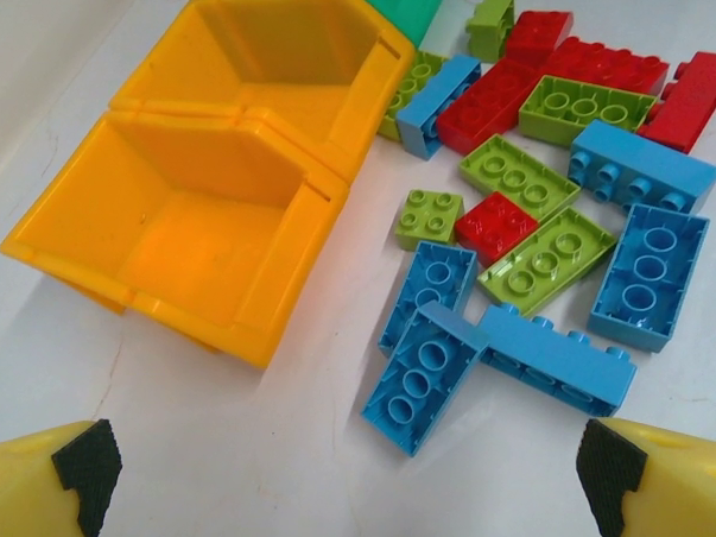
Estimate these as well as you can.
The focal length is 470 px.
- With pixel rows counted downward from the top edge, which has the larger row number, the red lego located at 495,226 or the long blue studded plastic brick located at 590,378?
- The long blue studded plastic brick.
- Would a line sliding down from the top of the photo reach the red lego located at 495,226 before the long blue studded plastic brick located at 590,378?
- Yes.
